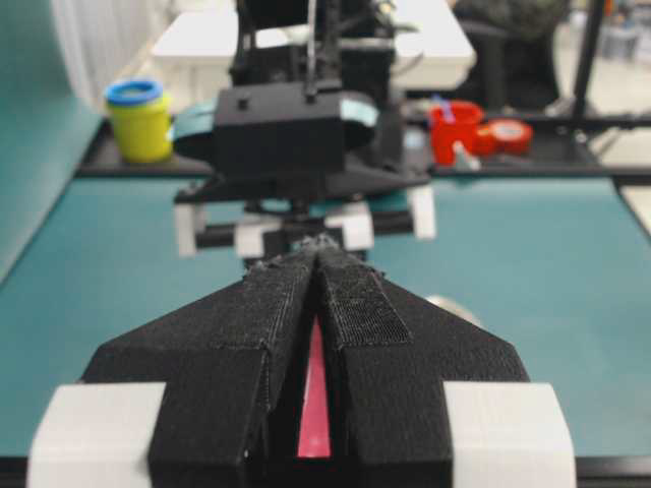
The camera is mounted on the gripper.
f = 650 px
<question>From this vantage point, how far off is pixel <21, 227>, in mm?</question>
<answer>673</answer>
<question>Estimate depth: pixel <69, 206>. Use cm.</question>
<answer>75.2</answer>
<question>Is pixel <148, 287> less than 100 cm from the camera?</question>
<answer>Yes.</answer>
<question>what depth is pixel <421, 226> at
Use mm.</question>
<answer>374</answer>
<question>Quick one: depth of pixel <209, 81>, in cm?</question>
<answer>127.8</answer>
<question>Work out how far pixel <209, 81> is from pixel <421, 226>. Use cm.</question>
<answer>99.1</answer>
